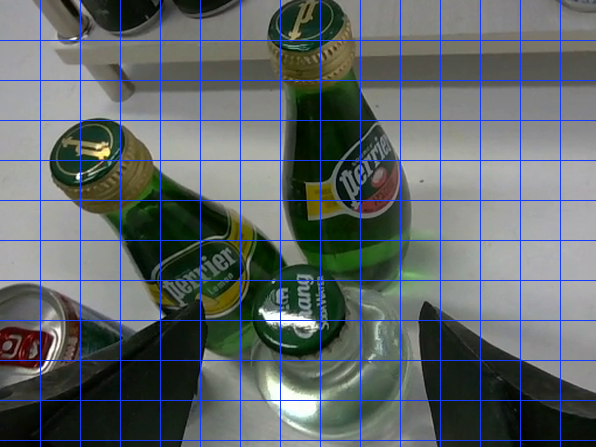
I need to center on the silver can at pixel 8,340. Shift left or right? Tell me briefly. Relative to my fingers, the silver can at pixel 8,340 is on my left.
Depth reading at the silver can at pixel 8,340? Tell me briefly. From the viewpoint of this photo, the silver can at pixel 8,340 is 6.9 inches away.
